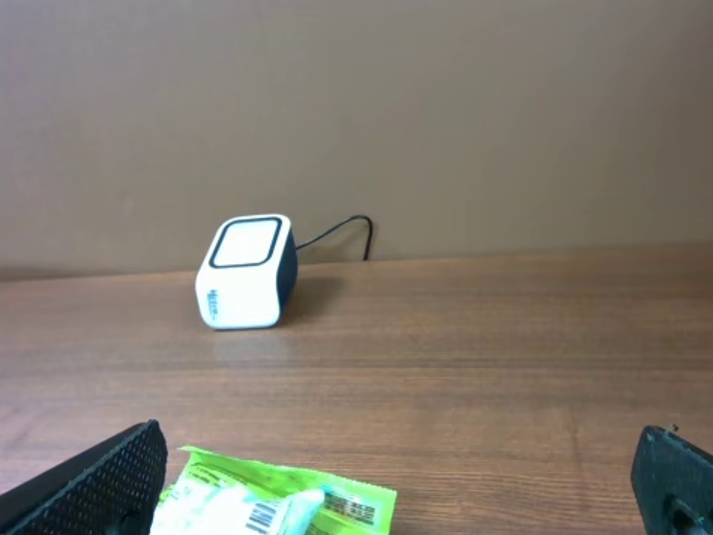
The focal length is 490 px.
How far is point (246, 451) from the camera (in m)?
0.355
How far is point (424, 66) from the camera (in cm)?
53.3
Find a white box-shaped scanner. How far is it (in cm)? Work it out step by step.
Position in the image: (248, 269)
Opposite edges: (200, 272), (296, 272)
Size in the image = 296 − 200 = 96 px
Physical size ≈ 10.3 cm
Depth = focal length × physical size / size in the image = 490 × 10.3 / 96 = 52.6 cm
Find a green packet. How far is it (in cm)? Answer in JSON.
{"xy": [351, 519], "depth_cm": 26.5}
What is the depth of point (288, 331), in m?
0.502
